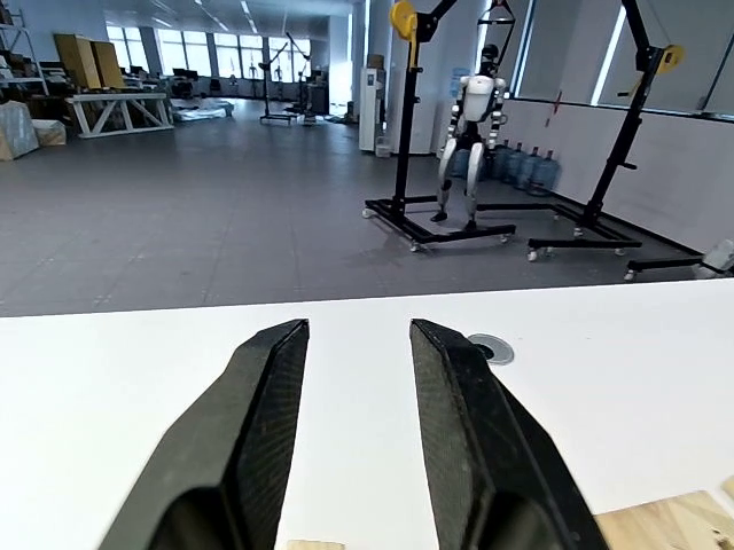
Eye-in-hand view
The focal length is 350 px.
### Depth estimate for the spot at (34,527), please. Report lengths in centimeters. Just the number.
23.4

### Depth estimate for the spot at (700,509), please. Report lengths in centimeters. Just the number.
24.4

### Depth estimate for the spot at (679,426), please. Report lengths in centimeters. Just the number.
34.2

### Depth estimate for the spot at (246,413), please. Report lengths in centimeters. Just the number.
6.2

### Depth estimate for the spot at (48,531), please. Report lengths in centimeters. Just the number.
23.3

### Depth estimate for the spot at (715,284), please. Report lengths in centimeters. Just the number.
61.1

